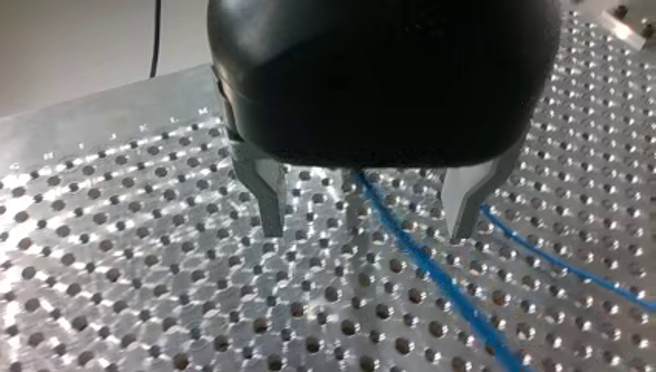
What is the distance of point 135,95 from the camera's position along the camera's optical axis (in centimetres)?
33.4

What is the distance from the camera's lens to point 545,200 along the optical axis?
0.291 m

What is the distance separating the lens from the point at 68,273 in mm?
251

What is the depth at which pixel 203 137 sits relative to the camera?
12.33 inches

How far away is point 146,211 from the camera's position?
276 millimetres

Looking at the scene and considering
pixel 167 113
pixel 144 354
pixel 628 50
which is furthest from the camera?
pixel 628 50

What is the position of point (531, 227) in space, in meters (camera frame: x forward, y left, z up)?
(0.279, -0.117, -0.016)

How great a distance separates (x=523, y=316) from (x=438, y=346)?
0.162ft

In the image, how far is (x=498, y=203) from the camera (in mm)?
289

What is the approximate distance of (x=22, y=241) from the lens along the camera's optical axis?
10.30 inches

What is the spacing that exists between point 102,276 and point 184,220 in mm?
52

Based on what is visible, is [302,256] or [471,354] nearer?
[471,354]

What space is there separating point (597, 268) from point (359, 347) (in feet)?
0.468

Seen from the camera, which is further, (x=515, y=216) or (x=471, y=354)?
(x=515, y=216)

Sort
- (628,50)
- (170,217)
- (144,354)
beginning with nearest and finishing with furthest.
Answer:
(144,354) < (170,217) < (628,50)

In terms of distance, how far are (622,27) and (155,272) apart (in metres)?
0.415

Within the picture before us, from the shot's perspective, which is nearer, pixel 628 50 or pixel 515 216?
pixel 515 216

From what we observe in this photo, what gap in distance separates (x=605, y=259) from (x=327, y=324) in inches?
6.43

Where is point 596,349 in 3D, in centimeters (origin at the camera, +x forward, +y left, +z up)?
(23.6, -13.2, -7.5)

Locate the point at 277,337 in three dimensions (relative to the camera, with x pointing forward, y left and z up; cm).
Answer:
(23.4, 2.8, -6.8)

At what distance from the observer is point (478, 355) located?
0.762ft

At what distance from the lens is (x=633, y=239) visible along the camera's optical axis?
27.6 cm

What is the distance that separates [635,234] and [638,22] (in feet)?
0.747
